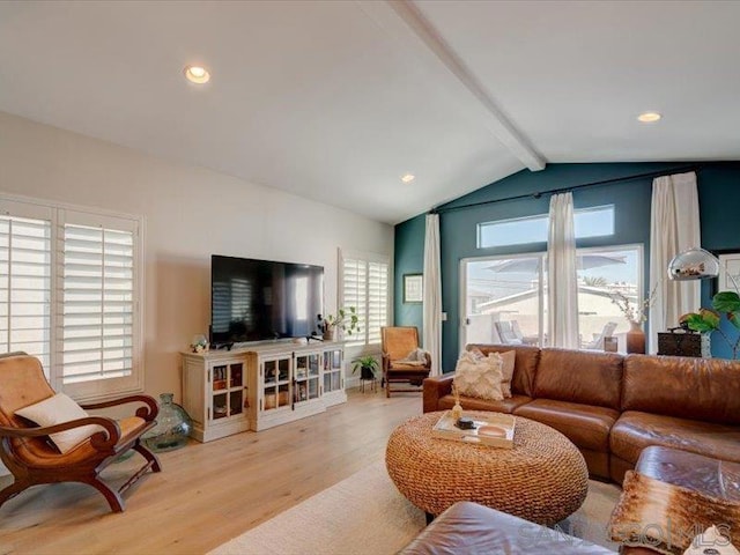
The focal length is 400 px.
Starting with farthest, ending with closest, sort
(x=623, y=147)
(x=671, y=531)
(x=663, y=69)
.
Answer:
(x=623, y=147), (x=663, y=69), (x=671, y=531)

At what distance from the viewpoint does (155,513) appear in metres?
2.40

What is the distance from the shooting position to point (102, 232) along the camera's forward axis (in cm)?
341

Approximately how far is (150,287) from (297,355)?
1625mm

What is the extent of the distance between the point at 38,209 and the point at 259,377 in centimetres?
230

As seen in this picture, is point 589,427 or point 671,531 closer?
point 671,531

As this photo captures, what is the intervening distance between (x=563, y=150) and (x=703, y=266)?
6.54ft

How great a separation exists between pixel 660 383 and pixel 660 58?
7.60 feet

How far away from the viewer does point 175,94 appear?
3025 millimetres

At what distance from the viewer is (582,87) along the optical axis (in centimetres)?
297

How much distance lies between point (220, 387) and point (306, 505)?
169 centimetres

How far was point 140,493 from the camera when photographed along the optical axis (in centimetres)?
265

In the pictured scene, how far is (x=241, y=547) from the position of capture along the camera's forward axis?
2068mm

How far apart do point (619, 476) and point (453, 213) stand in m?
4.21

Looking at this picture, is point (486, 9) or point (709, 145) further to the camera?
point (709, 145)

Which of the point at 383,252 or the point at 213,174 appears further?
the point at 383,252

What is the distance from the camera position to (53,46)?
8.18 feet

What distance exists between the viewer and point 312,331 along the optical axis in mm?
4949

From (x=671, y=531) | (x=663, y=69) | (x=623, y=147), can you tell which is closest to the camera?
(x=671, y=531)

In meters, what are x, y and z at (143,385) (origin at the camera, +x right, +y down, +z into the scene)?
(-2.09, 1.00, 3.66)

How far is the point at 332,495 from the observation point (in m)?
2.62

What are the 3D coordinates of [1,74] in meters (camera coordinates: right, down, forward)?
(-2.45, -1.35, 2.63)

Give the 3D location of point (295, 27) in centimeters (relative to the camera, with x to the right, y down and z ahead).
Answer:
(-48, -161, 254)
